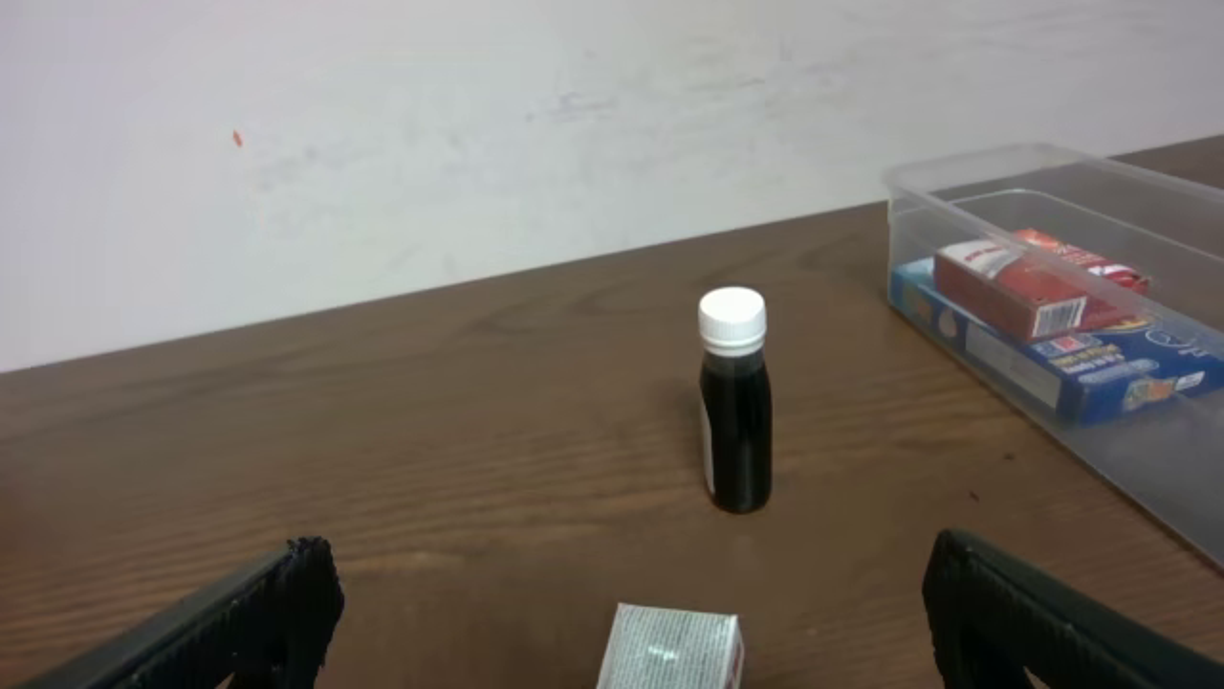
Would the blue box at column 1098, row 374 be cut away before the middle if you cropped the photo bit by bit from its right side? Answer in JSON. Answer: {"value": "yes"}
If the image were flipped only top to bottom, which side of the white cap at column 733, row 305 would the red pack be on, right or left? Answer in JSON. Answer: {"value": "right"}
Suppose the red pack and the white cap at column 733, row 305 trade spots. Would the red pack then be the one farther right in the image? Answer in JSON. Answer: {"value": "no"}
